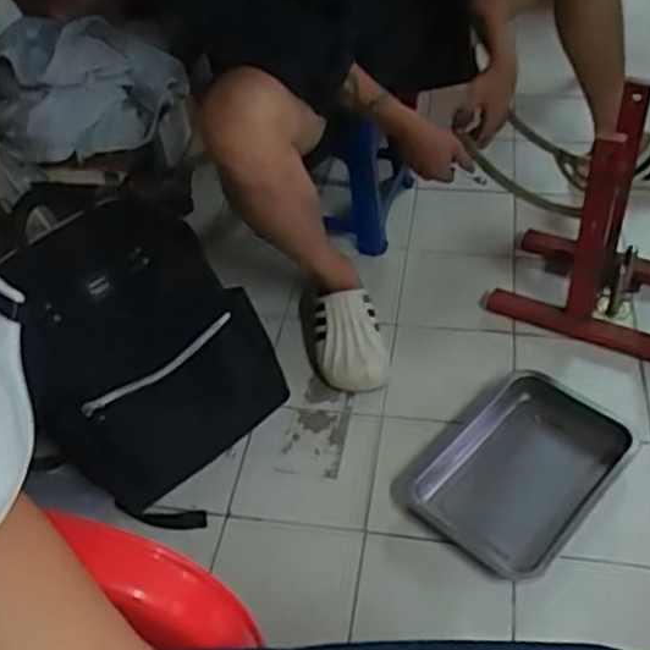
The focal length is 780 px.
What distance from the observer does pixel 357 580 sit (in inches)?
41.33

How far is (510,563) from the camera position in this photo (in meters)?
1.02

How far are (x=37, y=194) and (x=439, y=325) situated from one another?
0.68 m

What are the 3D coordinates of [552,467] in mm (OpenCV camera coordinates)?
(320, 199, 1105)

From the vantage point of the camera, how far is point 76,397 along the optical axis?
1.00 meters

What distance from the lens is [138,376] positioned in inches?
40.93

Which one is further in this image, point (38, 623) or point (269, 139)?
point (269, 139)

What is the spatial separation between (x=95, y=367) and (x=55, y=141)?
29.3cm

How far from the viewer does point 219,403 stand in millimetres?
1075

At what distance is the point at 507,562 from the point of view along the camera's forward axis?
3.364 feet

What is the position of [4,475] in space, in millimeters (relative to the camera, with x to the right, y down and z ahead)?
(-155, 73, 380)

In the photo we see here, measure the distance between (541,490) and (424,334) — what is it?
340mm

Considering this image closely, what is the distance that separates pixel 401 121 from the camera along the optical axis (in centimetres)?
102.5

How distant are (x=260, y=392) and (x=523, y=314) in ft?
1.57

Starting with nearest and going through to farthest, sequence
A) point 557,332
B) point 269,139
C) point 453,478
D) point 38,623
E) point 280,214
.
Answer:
1. point 38,623
2. point 269,139
3. point 280,214
4. point 453,478
5. point 557,332

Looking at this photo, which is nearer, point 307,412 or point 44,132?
point 44,132

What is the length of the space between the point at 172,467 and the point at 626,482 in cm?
60.9

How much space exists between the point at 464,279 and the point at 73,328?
0.67 meters

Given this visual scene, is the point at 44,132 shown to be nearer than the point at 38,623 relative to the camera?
No

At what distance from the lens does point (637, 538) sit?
3.358 ft

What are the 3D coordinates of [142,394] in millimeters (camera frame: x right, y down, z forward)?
(-242, 91, 1037)

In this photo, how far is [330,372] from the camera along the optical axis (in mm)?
1218

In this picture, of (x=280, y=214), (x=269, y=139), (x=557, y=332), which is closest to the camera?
(x=269, y=139)
